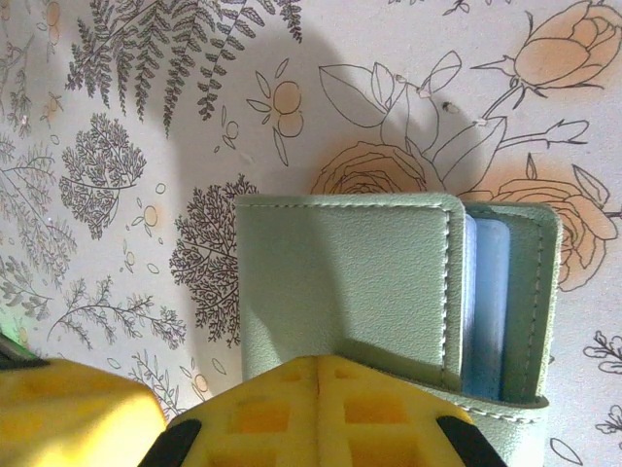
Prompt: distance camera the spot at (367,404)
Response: roughly 7.1 centimetres

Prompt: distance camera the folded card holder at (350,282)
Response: roughly 9.2 centimetres

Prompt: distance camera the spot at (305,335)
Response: roughly 10.2 centimetres

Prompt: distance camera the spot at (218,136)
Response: roughly 13.4 centimetres

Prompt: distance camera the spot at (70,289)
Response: roughly 20.4 centimetres

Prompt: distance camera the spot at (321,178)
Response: roughly 11.4 centimetres

